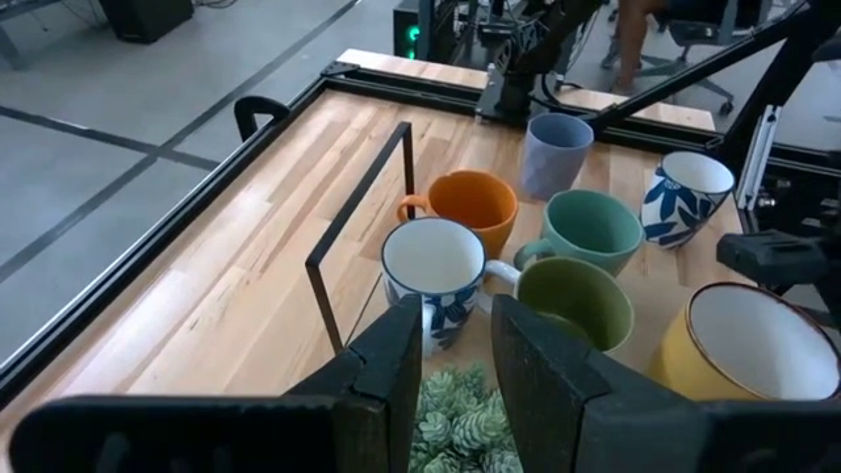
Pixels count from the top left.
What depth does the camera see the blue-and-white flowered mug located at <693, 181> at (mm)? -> About 495 mm
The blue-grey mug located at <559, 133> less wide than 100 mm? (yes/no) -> Yes
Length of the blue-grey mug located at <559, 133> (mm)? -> About 125 mm
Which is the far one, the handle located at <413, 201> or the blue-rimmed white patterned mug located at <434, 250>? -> The handle
